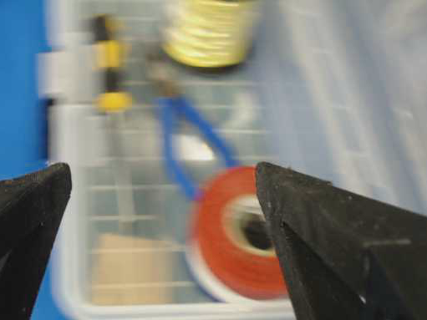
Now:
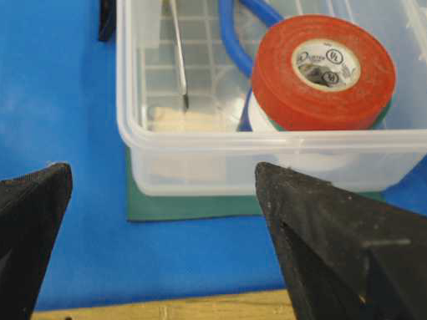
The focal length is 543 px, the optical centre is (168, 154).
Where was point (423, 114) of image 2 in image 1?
hidden
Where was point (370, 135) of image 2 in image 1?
hidden
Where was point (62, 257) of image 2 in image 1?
out of view
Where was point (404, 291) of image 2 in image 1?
on the gripper
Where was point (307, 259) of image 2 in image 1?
on the gripper
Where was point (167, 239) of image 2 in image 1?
out of view
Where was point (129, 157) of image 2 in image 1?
hidden
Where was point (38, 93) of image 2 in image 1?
out of view
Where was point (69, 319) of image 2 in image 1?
out of view
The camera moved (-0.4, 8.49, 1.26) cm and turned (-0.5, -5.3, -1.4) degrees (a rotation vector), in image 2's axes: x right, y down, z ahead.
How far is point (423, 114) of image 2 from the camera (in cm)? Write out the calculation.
Same point in image 1: hidden, so can't triangulate
Depth by eye ~ 32.0 cm
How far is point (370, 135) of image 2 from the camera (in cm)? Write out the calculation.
Same point in image 1: hidden, so can't triangulate
Depth by eye ~ 27.7 cm
